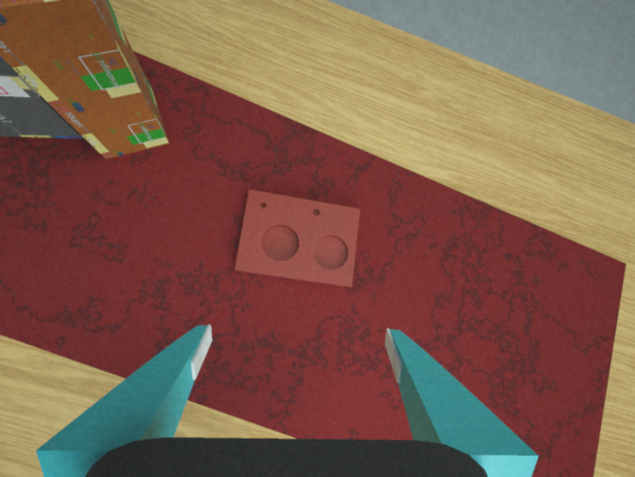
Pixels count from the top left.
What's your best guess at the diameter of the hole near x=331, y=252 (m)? 0.03
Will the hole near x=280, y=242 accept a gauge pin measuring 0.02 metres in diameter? Yes.
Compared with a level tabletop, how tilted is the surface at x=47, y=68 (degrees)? 90
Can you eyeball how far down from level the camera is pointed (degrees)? 76
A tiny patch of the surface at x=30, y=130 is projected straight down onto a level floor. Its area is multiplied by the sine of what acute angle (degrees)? 0
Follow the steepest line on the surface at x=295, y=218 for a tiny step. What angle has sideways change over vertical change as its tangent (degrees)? 90
